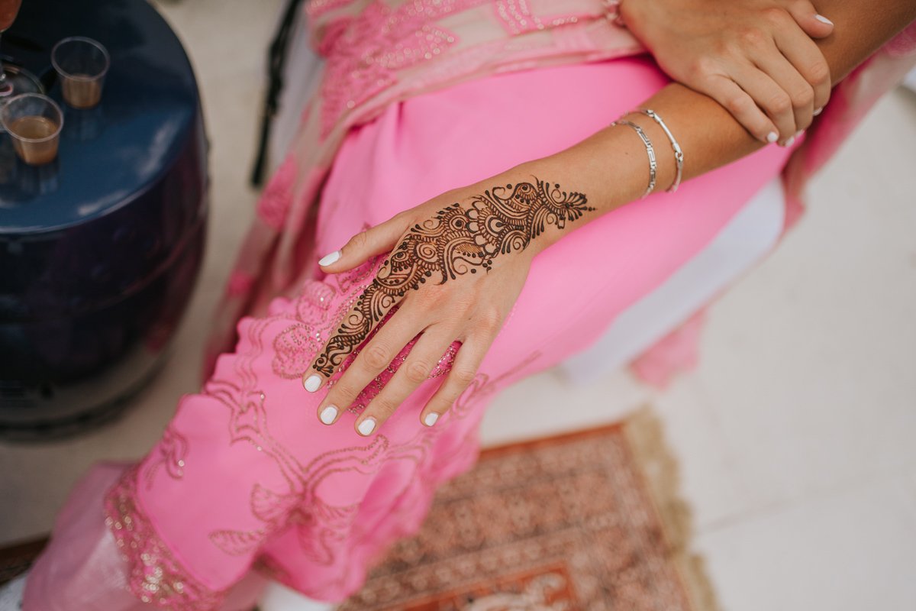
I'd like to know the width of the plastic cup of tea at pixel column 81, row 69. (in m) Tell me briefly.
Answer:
0.046 metres, roughly.
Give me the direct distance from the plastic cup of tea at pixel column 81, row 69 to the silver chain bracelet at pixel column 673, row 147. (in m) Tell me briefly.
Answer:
Roughly 0.396 metres in a straight line.
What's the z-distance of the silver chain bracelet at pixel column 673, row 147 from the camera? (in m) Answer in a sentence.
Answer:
The camera is 0.744 metres from the silver chain bracelet at pixel column 673, row 147.
